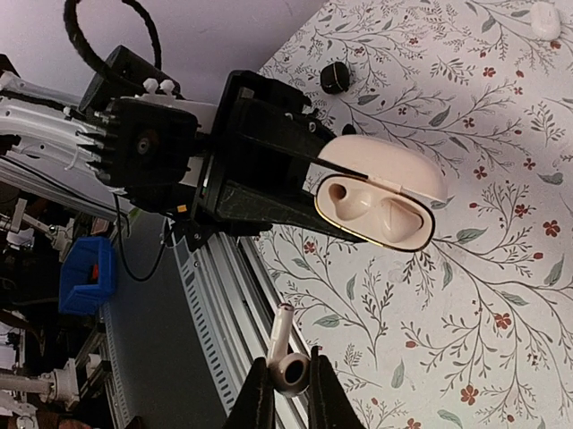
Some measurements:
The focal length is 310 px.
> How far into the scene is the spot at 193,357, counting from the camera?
About 17.0 inches
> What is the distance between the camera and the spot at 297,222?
About 5.7 inches
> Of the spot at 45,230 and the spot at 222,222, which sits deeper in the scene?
The spot at 45,230
